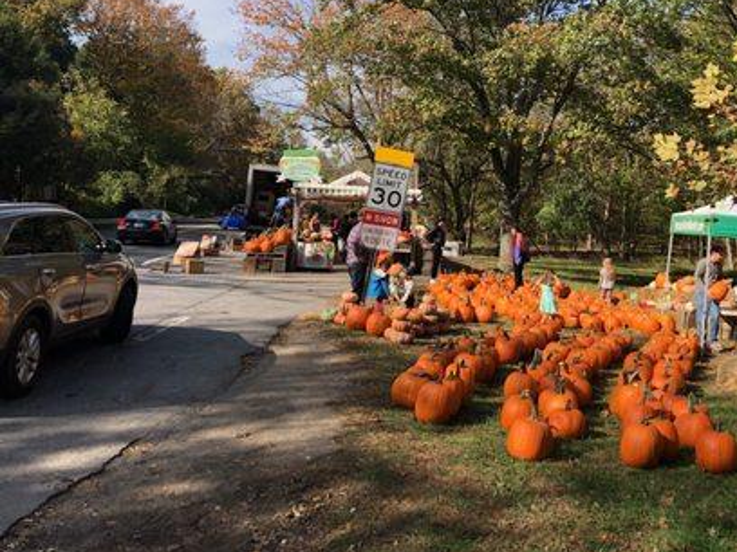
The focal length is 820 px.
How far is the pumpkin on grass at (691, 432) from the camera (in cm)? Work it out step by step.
Opposite edges: (692, 411), (692, 449)
True span ≈ 29.2 cm
Span in the image = 449 - 411 = 38 px
Distance from the camera = focal length * true span / span in the image = 820 * 29.2 / 38 = 630.1 cm
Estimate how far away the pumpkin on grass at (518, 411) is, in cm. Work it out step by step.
Opposite edges: (499, 421), (533, 397)
True span ≈ 34.5 cm
Span in the image = sqrt((533 - 499)^2 + (421 - 397)^2) = 42 px
Distance from the camera = focal length * true span / span in the image = 820 * 34.5 / 42 = 673.6 cm
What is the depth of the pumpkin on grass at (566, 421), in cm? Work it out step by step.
Opposite edges: (547, 423), (587, 423)
True span ≈ 32.3 cm
Span in the image = 587 - 547 = 40 px
Distance from the camera = focal length * true span / span in the image = 820 * 32.3 / 40 = 662.1 cm
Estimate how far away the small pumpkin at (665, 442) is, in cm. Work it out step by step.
Opposite edges: (660, 417), (671, 460)
True span ≈ 33.0 cm
Span in the image = sqrt((671 - 660)^2 + (460 - 417)^2) = 44 px
Distance from the camera = focal length * true span / span in the image = 820 * 33.0 / 44 = 615.0 cm
